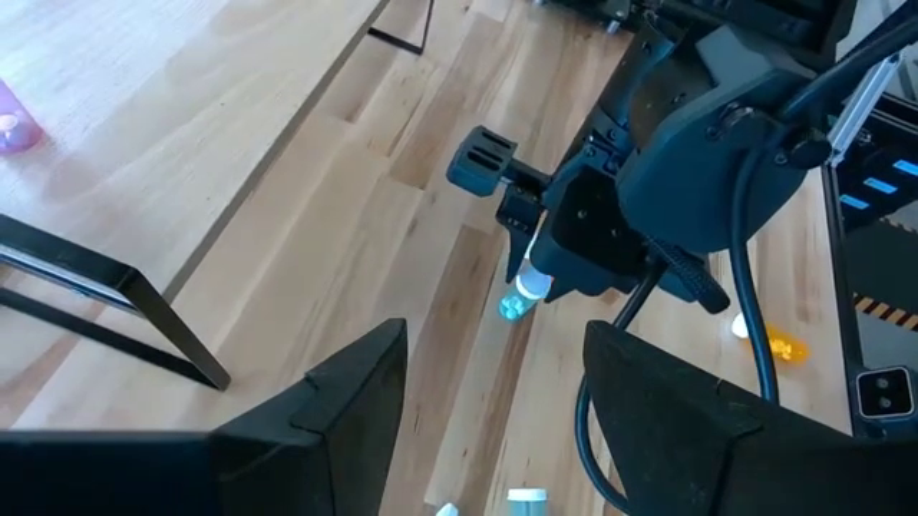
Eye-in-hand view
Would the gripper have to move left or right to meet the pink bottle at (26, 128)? left
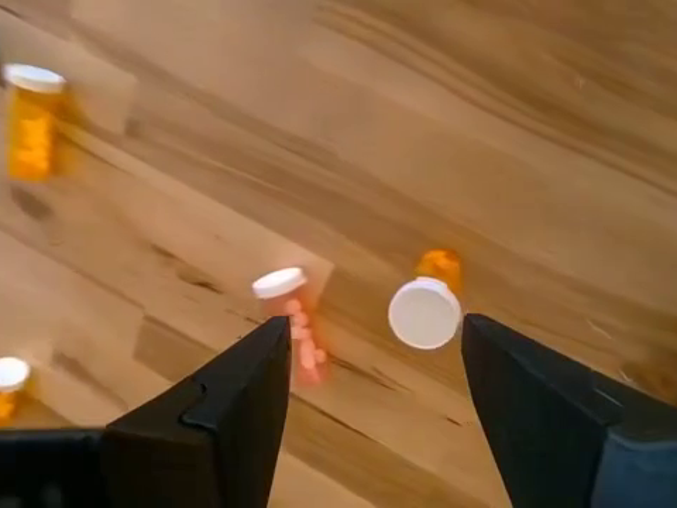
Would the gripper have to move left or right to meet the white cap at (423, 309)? right
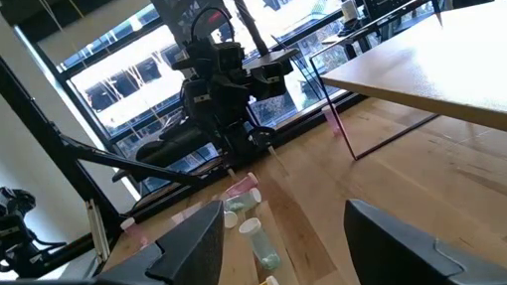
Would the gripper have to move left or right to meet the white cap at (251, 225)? left
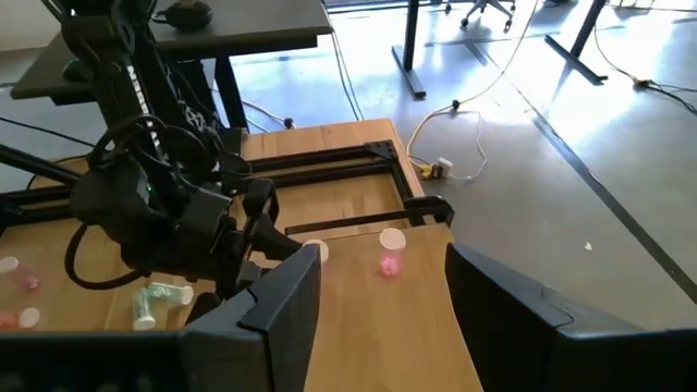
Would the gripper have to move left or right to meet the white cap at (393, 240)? right
